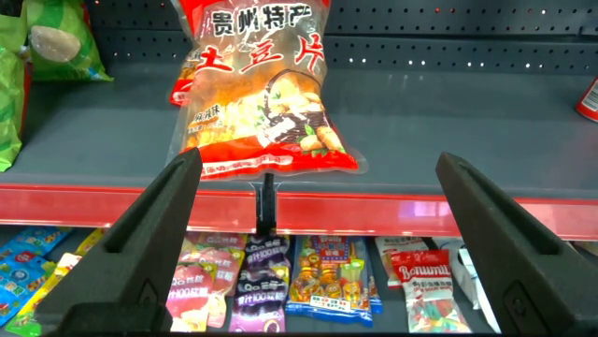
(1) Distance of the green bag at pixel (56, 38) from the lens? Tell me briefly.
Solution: Approximately 406 millimetres.
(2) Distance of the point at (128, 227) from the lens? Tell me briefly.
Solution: Approximately 85 millimetres.
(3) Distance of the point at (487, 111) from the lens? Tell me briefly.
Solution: Approximately 420 millimetres.
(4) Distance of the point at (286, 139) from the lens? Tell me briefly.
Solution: Approximately 289 millimetres.
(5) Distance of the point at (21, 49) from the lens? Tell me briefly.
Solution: Approximately 338 millimetres.
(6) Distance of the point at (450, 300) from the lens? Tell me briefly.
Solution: Approximately 619 millimetres.
